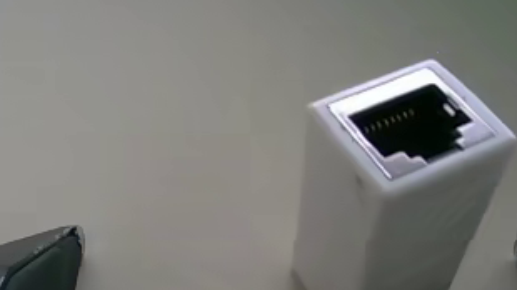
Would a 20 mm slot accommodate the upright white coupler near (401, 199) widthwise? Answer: Nope
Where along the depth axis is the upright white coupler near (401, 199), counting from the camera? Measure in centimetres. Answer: Approx. 7.6 cm
